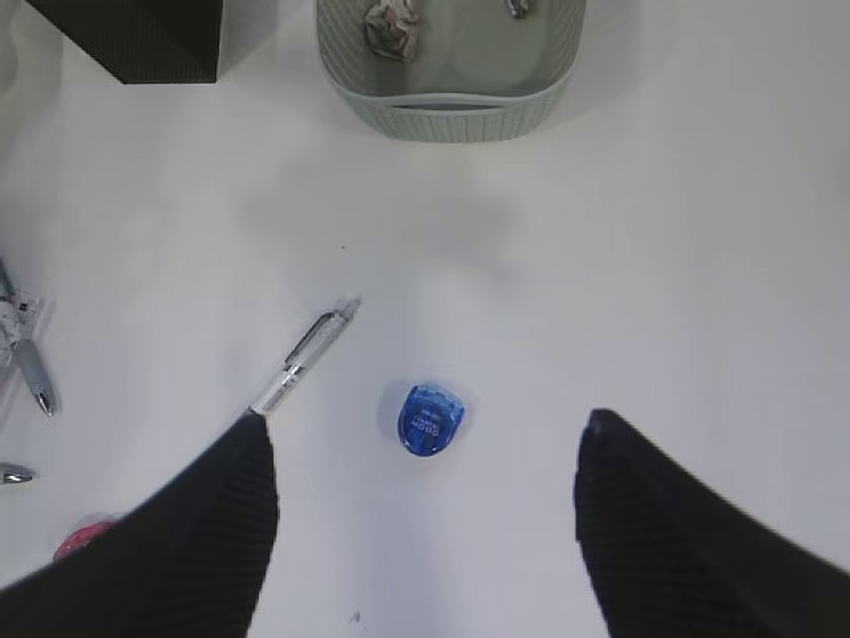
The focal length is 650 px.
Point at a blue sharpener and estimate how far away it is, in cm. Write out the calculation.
Position in the image: (432, 420)
Edge pixels: (411, 453), (444, 388)
Span in pixels = sqrt((444 - 411)**2 + (453 - 388)**2) = 73 px
Actual span ~ 4.5 cm
Distance = focal length * actual span / span in pixels = 650 * 4.5 / 73 = 40.1 cm
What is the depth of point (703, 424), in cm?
40.1
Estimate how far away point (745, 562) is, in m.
0.072
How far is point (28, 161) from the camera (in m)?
0.477
